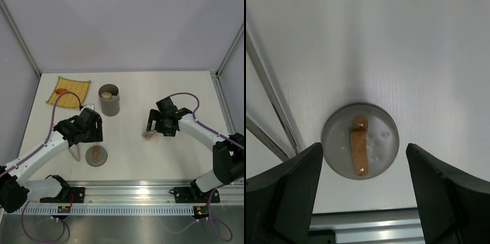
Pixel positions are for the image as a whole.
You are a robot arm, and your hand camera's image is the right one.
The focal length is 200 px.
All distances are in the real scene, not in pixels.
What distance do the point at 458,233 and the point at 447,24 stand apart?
25.4 cm

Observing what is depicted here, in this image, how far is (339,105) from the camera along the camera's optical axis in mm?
266

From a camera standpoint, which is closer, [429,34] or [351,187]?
[429,34]

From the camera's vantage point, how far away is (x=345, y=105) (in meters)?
0.266

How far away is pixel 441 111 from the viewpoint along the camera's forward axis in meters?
0.281

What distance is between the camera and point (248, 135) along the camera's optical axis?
26.6 cm

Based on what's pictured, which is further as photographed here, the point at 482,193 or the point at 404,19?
the point at 404,19

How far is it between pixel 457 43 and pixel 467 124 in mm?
116

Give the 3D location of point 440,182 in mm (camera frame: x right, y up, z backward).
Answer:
(31, -26, -85)

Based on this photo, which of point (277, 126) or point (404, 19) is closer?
point (404, 19)

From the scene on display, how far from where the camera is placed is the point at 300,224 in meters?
0.100

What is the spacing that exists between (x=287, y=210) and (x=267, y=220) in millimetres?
17

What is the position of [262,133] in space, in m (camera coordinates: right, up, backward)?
(-0.142, -0.016, -0.265)

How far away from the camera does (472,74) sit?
27.1cm

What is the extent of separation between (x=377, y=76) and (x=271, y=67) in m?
0.134

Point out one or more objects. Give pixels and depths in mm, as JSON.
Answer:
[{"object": "round grey lid", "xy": [360, 146], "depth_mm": 251}]

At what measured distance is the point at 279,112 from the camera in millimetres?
260

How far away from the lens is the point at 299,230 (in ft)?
0.326
